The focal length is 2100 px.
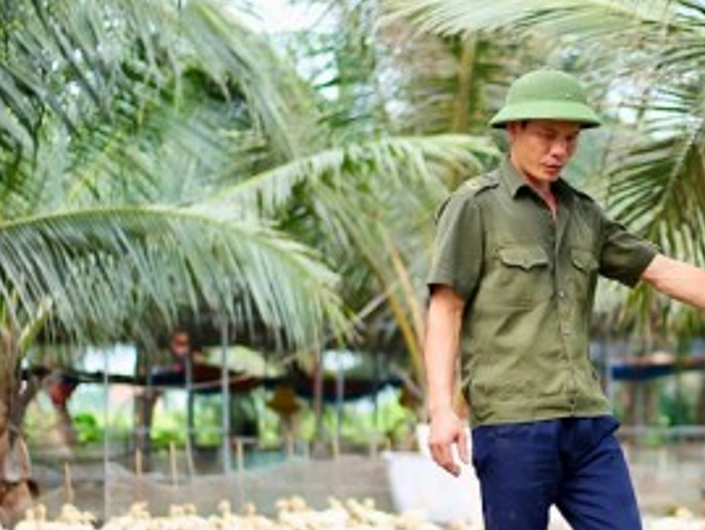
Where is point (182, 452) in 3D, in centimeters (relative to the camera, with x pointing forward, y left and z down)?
(2441, 198, 218)

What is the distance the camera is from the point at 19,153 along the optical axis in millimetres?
12660

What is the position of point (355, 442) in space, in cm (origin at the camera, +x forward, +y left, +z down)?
(2768, -4, 233)

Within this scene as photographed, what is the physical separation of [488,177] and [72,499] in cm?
1256

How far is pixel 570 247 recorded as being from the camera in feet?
20.9

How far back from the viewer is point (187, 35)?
1659 centimetres

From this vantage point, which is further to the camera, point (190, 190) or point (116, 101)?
point (190, 190)

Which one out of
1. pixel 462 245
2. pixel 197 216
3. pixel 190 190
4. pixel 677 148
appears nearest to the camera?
pixel 462 245

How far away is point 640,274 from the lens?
6.49 meters

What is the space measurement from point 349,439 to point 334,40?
23.6 ft

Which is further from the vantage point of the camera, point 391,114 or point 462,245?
point 391,114

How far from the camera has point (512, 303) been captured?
628cm

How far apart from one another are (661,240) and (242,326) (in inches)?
583

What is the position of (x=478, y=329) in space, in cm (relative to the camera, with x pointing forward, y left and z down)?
(631, -38, 19)

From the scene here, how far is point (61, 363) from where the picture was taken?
74.4 feet

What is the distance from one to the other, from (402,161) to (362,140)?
7.64 ft

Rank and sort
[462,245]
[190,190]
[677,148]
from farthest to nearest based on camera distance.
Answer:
[190,190]
[677,148]
[462,245]

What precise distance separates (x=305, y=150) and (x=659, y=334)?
313 inches

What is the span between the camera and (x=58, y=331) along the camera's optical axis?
20690mm

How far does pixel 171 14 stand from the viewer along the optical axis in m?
16.0

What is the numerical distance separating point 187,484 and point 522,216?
11518 millimetres

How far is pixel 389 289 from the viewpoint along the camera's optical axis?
67.0 ft

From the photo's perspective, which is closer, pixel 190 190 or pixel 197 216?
pixel 197 216
